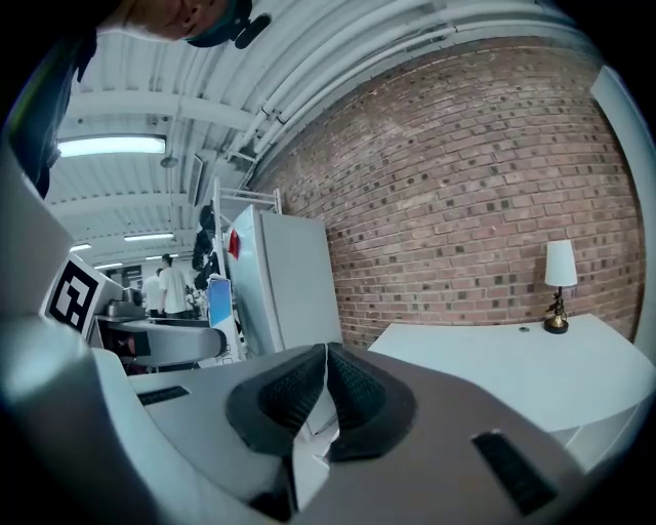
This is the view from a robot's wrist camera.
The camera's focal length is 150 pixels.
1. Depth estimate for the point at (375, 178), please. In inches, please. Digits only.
34.5
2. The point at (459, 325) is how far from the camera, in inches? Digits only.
25.8
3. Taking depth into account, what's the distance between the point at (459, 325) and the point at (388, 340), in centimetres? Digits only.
40.7
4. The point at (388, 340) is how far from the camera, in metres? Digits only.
0.719
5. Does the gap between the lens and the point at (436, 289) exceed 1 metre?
No
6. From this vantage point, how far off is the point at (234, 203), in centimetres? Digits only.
116.0
